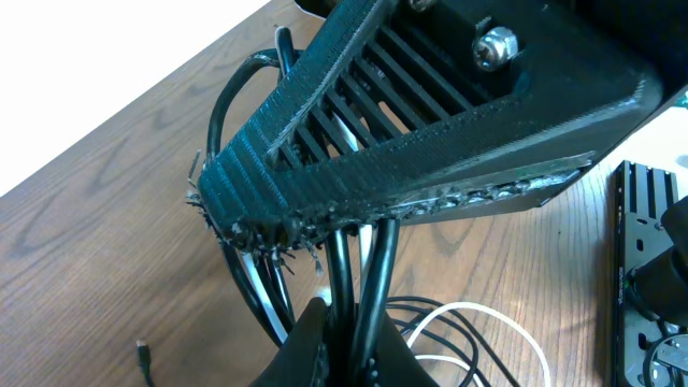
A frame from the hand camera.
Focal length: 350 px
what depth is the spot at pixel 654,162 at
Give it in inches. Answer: Roughly 19.2 inches.
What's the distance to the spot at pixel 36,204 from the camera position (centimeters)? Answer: Maybe 45.7 centimeters.
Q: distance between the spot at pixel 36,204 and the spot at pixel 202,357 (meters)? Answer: roughly 0.329 meters
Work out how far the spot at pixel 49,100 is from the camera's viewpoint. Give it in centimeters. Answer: The camera is 48.4 centimeters from the spot at pixel 49,100.
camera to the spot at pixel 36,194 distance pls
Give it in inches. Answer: Roughly 18.4 inches.
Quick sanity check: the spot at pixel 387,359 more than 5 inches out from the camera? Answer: no
